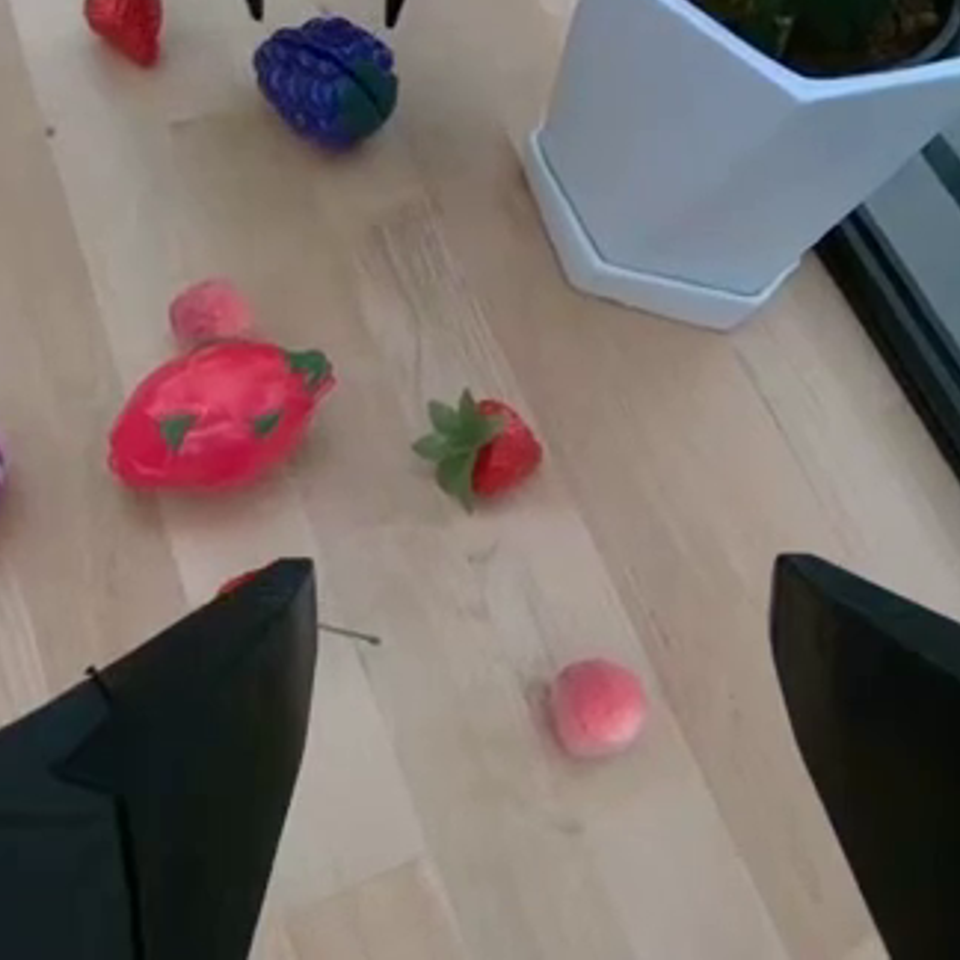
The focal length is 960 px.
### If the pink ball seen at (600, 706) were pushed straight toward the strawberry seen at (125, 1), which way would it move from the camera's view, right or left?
left

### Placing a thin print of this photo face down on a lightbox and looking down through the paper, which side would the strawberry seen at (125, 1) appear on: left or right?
right

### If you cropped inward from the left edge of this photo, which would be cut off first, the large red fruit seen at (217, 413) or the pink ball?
the large red fruit

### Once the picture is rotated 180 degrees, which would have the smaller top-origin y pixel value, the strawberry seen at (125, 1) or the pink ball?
the pink ball

